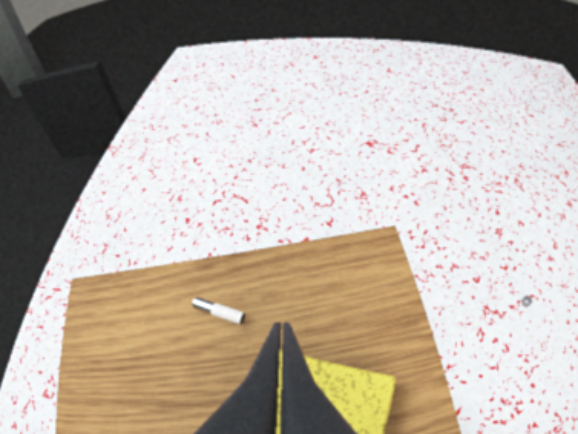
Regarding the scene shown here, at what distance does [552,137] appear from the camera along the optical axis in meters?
0.388

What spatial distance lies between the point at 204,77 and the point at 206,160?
19.8 cm

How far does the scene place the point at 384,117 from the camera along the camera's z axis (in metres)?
0.426

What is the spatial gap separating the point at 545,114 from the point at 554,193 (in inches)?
6.49

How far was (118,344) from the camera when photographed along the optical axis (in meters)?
0.276

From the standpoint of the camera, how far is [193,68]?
55.3 cm

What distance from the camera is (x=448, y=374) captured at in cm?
24.0

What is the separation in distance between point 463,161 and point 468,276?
146mm

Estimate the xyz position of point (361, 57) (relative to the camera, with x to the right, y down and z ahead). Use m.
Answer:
(0.113, -0.250, 0.524)

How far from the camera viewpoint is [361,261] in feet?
1.002

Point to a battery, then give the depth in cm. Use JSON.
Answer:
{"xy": [218, 310], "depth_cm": 27.8}

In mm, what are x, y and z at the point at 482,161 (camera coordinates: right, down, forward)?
(219, -64, 369)

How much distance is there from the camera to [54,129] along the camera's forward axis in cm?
160.8

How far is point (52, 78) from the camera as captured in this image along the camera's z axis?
52.93 inches

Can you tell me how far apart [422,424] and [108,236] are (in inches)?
13.47
